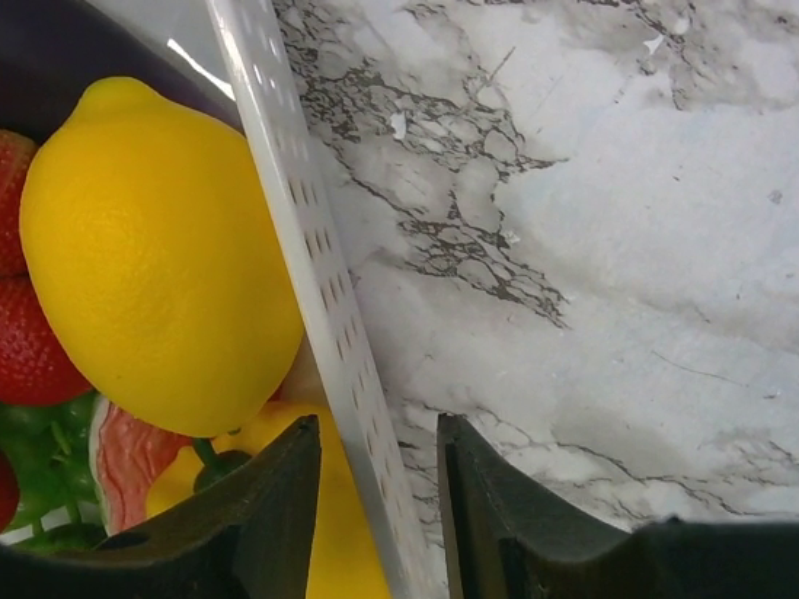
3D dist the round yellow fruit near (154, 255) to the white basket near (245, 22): 0.055 m
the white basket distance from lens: 0.124 m
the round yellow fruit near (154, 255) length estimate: 0.088 m
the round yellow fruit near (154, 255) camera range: 0.118 m
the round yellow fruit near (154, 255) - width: 0.057 m
